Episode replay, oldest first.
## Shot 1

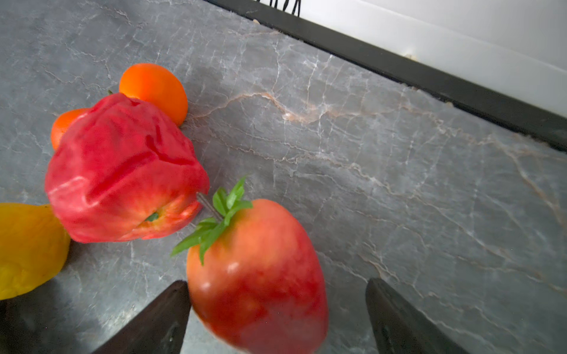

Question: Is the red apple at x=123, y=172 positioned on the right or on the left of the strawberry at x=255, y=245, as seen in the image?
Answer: Left

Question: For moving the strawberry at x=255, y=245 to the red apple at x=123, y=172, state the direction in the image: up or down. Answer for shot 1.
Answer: Up

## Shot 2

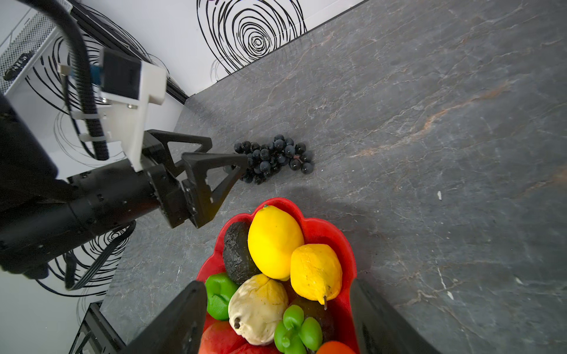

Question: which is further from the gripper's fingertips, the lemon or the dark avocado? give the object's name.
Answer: The dark avocado

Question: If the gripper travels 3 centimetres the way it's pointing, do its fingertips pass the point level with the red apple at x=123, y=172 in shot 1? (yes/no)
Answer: Yes

